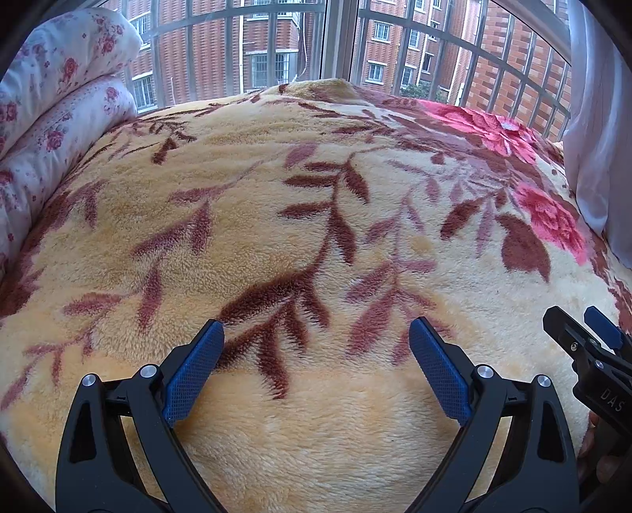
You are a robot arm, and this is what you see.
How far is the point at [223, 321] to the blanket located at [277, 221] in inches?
3.1
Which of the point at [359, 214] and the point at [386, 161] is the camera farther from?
point at [386, 161]
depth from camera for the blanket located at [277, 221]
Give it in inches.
6.5
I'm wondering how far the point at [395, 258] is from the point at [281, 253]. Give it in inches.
3.1
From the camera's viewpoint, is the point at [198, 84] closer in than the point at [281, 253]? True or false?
false
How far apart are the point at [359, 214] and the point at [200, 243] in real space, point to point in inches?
4.6
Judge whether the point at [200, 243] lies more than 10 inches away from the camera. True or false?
false
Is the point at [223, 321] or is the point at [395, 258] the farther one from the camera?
point at [395, 258]
